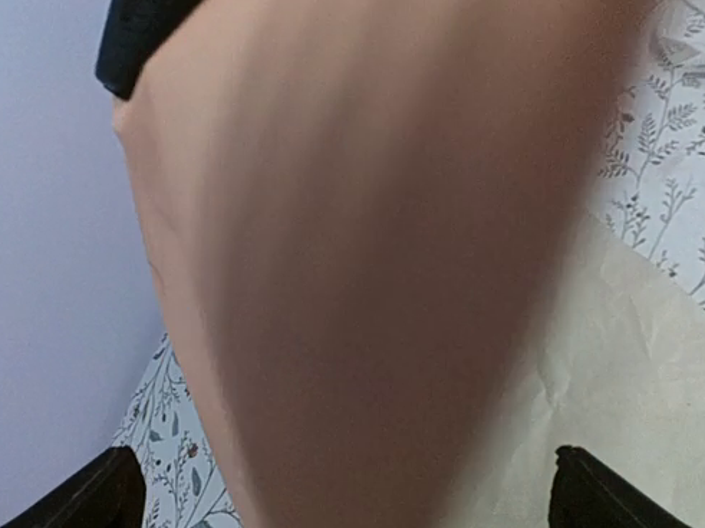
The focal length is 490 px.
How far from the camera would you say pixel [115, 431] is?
0.569 meters
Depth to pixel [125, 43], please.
0.088 meters
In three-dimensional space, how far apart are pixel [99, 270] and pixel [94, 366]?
0.122 meters
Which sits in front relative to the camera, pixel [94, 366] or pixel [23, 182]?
pixel [23, 182]
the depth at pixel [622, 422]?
0.225 meters
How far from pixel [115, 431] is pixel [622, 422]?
0.585 meters
